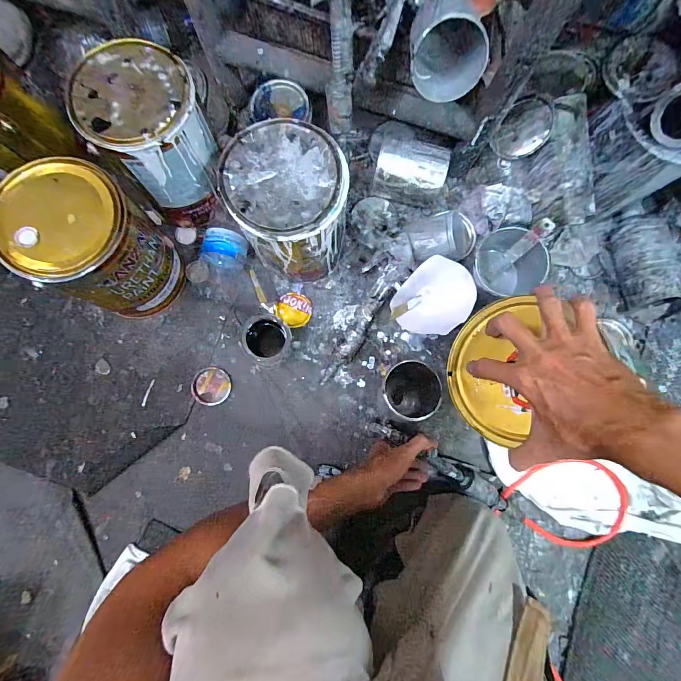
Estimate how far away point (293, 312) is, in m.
0.639
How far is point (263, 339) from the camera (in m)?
0.557
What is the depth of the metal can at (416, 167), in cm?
62.7
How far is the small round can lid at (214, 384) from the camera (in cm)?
62.4
